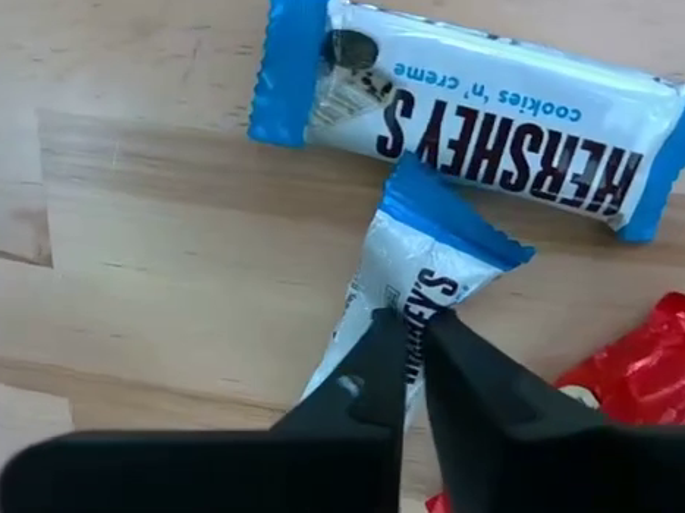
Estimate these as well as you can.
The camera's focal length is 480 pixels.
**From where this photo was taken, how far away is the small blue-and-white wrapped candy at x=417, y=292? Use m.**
0.101

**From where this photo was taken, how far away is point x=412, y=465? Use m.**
0.137

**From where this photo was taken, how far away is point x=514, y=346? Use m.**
0.119

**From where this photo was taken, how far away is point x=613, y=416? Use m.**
0.097

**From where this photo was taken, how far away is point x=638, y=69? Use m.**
0.094

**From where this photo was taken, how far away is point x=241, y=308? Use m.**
0.133

